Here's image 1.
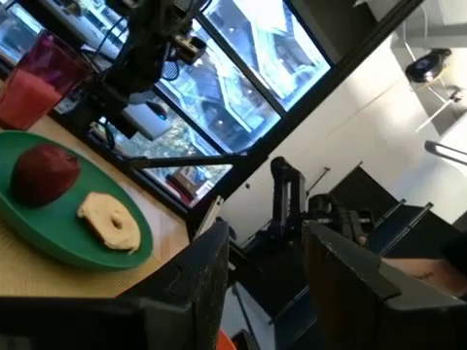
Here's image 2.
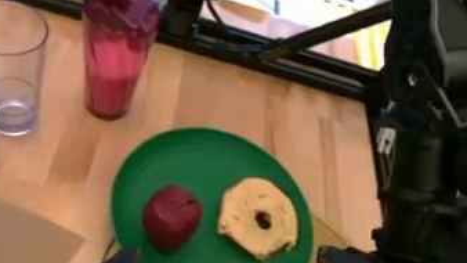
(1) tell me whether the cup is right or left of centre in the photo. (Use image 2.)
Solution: left
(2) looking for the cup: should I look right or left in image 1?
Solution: left
